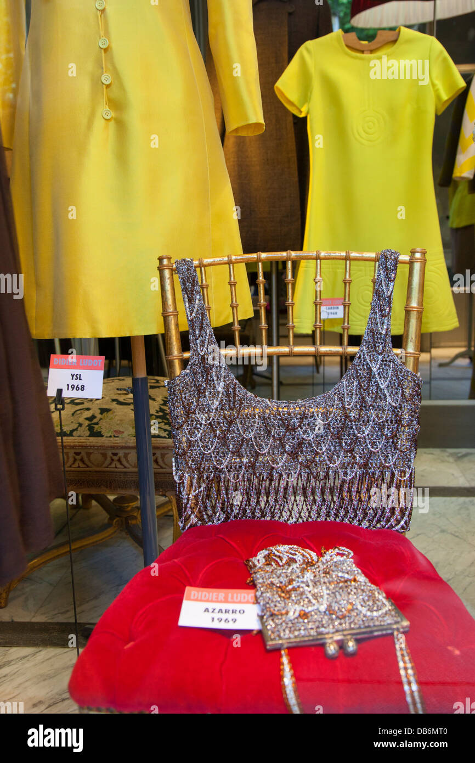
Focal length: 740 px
The camera is separated from the jeweled clutch purse by 84.3 cm.
Of the two, the price tag card at <220, 609> and the white sign card at <76, 375>, the farther is the white sign card.
The distance between the camera and the chair backrest comes out to 113.0 cm.
Measured point to point, the price tag card at <220, 609> and the jeweled clutch purse at <324, 610> are 12.3 cm apart.
The point at <54, 329> lies at roughly 114.7 cm from the camera.
Measured from the camera, the point at <41, 35> is 111.9 cm away.
Relative to the camera, the point at <22, 372> sits at a depth of 102.8 cm.
From the white sign card at <76, 375> to the chair backrest at <261, 306> it is 30.4 cm.
